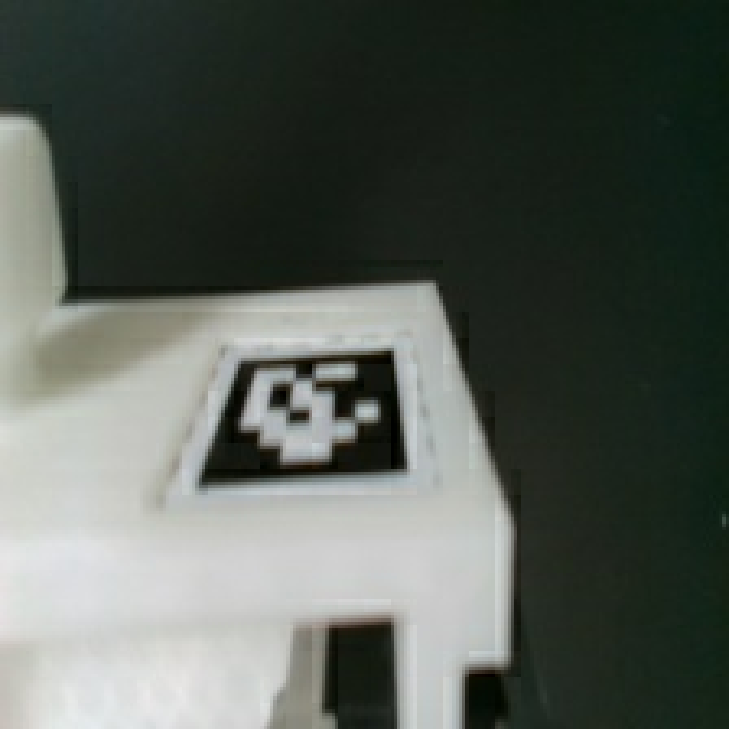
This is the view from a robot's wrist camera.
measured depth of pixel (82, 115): 11 centimetres.
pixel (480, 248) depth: 13 centimetres.
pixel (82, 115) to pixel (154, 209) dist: 2 centimetres.
